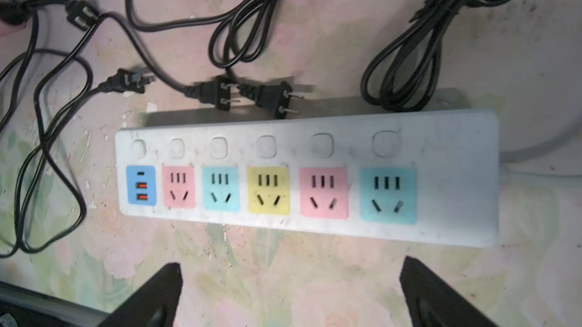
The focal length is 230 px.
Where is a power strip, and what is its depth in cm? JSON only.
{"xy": [451, 175], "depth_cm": 13.6}
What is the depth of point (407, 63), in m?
0.168
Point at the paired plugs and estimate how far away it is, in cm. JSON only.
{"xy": [219, 94], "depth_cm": 20.1}
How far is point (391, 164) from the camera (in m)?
0.147
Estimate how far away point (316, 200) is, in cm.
16.3
